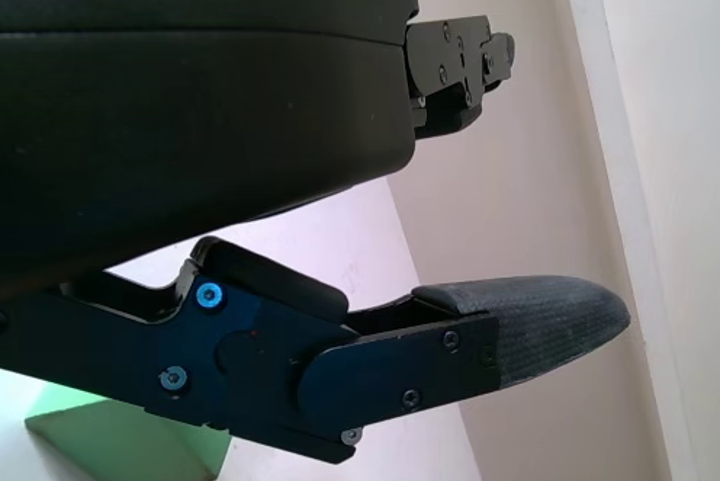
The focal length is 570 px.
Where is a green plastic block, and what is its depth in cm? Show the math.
Position in the image: (129, 448)
Edge pixels: (27, 420), (216, 476)
Apparent size = sqrt((216 - 27)**2 + (476 - 420)**2) = 197 px
True size ~ 5.9 cm
Depth = focal length * true size / apparent size = 570 * 5.9 / 197 = 17.1 cm
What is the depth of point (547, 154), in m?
0.56
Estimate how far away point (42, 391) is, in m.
0.18
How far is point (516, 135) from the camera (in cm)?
56.0
